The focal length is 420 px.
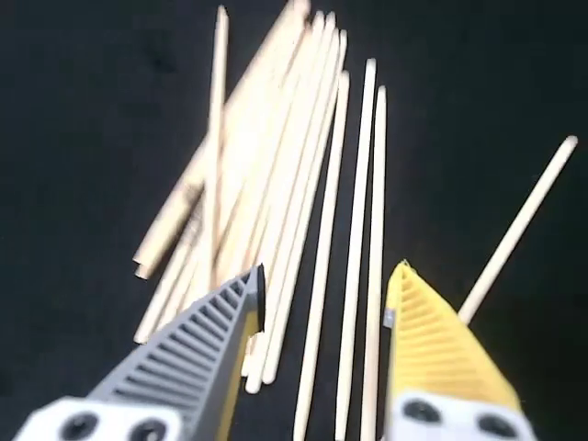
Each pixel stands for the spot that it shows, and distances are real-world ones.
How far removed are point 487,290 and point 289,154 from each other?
0.117 m

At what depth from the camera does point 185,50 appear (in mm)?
264

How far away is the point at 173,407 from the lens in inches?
3.11

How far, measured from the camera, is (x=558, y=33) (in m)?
0.247

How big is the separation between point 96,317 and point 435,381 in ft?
0.549

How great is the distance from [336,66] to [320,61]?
0.010 meters

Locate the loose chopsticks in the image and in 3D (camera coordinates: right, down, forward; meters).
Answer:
[277,184], at (-0.004, -0.016, 0.220)

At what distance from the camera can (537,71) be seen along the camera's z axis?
23.8 cm

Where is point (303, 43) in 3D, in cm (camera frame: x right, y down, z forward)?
(1.2, -10.4, 25.3)

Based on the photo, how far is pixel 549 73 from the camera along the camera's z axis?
23.7cm

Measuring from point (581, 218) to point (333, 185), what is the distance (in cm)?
12.0

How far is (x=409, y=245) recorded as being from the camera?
0.202 meters

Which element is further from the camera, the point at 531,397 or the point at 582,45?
the point at 582,45

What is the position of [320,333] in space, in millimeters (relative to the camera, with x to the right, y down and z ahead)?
(16, 53, 190)

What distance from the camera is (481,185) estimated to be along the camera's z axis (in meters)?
0.213

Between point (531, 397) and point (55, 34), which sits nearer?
point (531, 397)

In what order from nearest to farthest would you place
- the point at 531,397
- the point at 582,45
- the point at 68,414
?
the point at 68,414
the point at 531,397
the point at 582,45

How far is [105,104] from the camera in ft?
0.823
